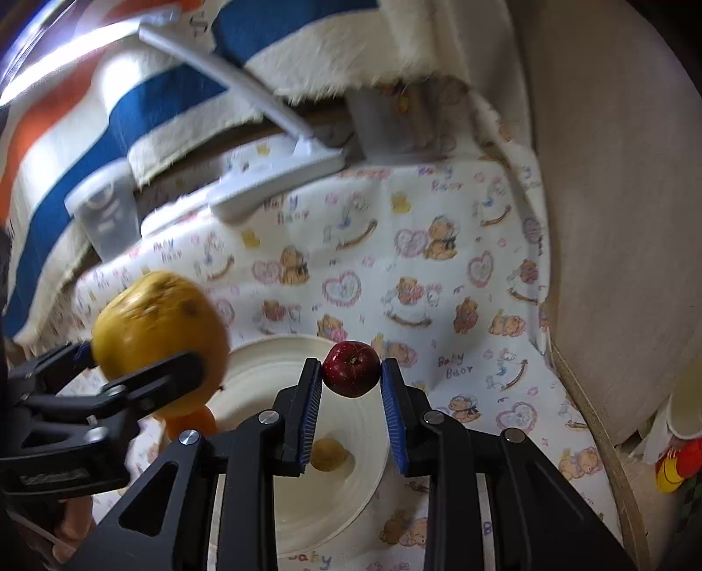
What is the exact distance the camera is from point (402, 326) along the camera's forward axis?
0.235 metres

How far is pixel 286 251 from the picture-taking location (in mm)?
229

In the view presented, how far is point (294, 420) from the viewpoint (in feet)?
0.256

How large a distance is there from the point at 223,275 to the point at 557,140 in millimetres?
320

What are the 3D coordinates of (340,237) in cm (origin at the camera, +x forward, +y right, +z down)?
(22.5, -0.9, -5.0)

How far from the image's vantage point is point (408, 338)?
0.771 feet

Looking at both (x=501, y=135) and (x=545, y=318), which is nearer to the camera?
(x=501, y=135)

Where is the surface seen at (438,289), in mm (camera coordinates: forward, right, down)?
(222, 75, -6)

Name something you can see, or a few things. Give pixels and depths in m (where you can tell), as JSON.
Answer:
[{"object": "plate", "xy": [263, 365], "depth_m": 0.245}, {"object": "yellow apple", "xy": [158, 334], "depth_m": 0.103}, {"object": "small red apple", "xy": [351, 369], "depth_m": 0.114}, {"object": "small brown fruit", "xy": [328, 455], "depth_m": 0.153}, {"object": "wooden panel", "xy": [614, 220]}]

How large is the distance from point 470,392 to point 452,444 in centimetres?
17.6

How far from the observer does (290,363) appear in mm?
240

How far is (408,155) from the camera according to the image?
20.9 centimetres

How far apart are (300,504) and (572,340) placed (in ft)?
0.836

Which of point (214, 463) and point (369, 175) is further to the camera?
point (369, 175)

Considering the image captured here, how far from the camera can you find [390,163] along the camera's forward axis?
21.4 centimetres

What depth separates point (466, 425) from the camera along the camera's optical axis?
0.179 meters

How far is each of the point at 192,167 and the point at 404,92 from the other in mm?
281

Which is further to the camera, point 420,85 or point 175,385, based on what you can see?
point 420,85
